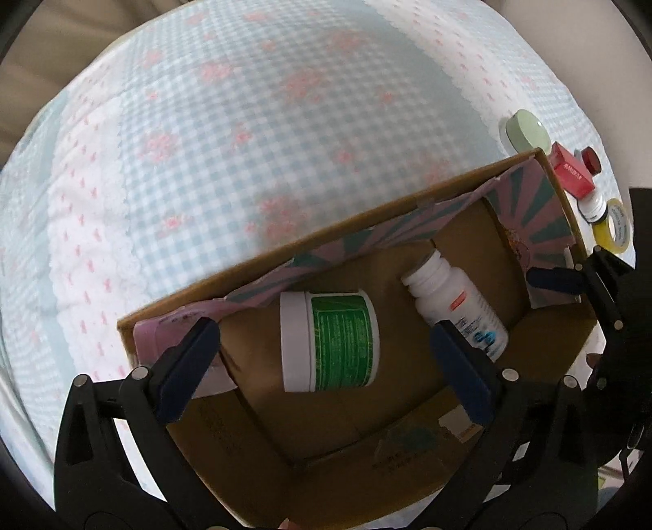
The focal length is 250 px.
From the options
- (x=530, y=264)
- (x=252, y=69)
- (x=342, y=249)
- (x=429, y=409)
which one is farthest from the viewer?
(x=252, y=69)

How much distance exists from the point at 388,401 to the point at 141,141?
36.1 centimetres

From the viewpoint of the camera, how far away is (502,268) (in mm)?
207

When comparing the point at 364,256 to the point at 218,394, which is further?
the point at 364,256

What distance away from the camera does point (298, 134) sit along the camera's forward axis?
215mm

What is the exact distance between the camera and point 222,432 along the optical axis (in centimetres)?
12.0

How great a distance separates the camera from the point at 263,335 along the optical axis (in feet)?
0.596

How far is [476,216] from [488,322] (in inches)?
4.22

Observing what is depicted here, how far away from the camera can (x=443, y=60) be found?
0.820 ft

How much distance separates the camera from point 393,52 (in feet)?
0.799

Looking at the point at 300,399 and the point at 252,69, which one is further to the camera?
the point at 252,69

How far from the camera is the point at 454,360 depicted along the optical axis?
0.274 feet

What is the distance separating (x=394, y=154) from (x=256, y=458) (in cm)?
28.3

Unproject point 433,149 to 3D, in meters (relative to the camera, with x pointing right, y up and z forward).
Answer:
(0.109, 0.103, 0.225)

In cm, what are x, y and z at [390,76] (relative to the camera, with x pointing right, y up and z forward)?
(7.6, 20.3, 23.5)

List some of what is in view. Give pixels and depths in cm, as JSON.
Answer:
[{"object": "open cardboard box", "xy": [367, 220], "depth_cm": 11.0}, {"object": "green-labelled white jar", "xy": [330, 341], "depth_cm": 12.8}, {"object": "white supplement bottle", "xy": [457, 304], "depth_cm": 15.9}]

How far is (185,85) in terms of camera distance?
8.54 inches

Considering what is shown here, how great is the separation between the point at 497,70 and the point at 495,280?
35.5 cm
